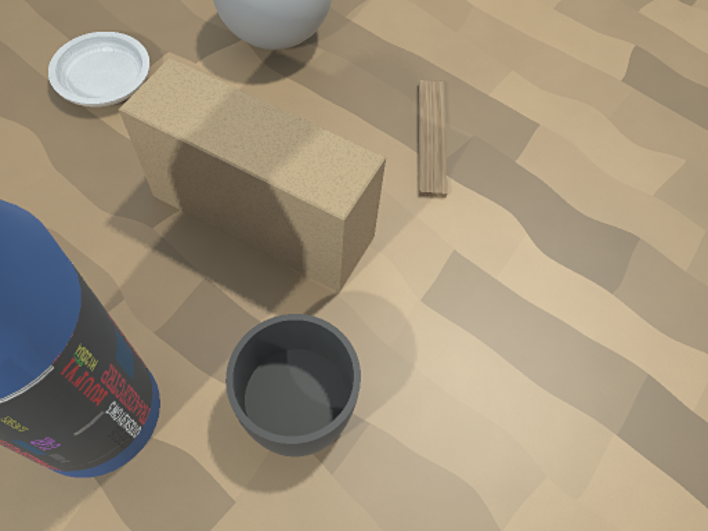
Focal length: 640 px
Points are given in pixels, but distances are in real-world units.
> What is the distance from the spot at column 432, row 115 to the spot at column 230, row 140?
about 13.4 cm
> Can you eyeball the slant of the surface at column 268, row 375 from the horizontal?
about 0 degrees
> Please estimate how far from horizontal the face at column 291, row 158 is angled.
about 0 degrees
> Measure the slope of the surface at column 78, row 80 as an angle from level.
about 0 degrees
